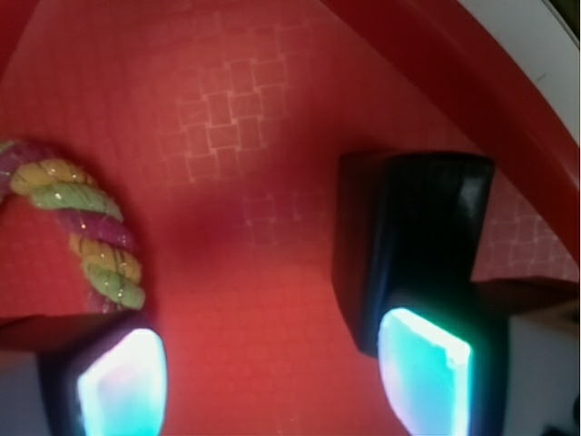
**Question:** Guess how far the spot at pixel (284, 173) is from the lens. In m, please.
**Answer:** 0.095 m

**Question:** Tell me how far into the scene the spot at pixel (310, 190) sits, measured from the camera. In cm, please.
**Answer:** 9.6 cm

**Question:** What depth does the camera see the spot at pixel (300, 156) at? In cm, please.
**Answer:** 9.4 cm

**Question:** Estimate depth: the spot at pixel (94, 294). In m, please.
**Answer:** 0.094 m

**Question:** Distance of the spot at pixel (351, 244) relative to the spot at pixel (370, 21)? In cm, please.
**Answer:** 6.0 cm

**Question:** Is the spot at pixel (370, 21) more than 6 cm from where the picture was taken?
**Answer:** Yes

